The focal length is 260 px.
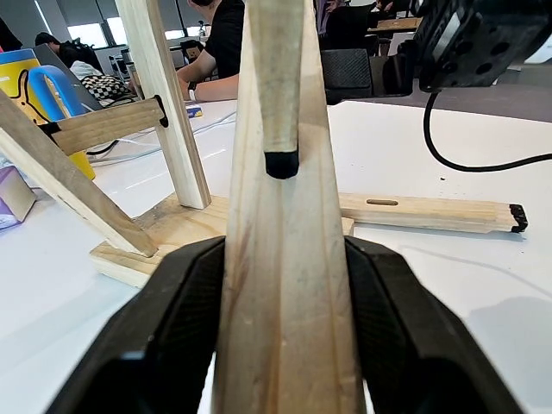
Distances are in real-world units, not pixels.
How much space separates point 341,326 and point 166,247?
0.23m

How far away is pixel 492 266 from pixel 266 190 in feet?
0.79

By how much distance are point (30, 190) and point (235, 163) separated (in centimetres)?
53.5

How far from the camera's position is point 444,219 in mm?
263

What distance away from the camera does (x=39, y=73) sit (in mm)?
372

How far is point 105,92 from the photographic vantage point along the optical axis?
1125 millimetres

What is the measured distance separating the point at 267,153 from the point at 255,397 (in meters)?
0.07

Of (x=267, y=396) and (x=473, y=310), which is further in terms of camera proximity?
(x=473, y=310)

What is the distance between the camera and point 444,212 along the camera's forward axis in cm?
26.5

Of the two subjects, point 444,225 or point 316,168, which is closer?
point 316,168

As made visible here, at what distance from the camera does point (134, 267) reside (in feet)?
0.79

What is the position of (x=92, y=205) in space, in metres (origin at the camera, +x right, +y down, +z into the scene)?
(-0.148, -0.016, 0.206)

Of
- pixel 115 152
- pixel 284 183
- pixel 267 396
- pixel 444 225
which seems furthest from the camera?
pixel 115 152

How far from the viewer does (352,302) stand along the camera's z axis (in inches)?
3.00

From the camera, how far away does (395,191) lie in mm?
341

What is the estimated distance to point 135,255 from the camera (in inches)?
9.98

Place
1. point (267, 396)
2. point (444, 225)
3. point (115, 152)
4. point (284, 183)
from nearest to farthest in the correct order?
point (267, 396), point (284, 183), point (444, 225), point (115, 152)

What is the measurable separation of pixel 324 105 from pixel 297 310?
0.266 feet

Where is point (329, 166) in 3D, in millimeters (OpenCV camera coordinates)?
(17, -21, 93)

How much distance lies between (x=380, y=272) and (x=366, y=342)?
1.9 centimetres

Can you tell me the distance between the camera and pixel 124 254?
0.26m

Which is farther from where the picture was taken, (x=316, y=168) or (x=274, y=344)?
(x=316, y=168)

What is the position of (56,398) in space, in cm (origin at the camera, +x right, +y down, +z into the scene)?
(-3.8, 2.9, 4.3)
